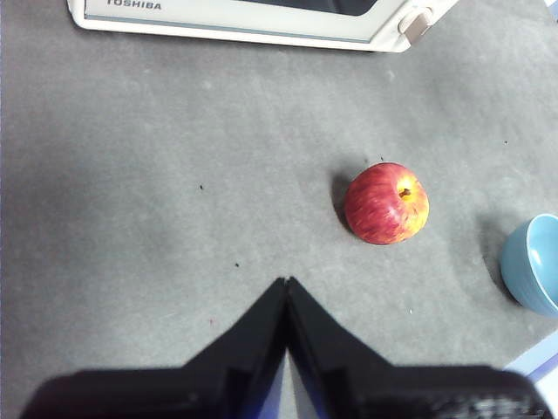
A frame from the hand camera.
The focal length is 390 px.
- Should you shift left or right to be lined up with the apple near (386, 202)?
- right
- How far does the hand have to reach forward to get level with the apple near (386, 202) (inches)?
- 9.0 in
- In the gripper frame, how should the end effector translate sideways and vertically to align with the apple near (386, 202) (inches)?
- right: 3.5 in, down: 1.8 in
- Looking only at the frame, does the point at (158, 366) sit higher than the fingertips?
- no
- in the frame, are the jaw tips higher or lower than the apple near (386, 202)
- lower
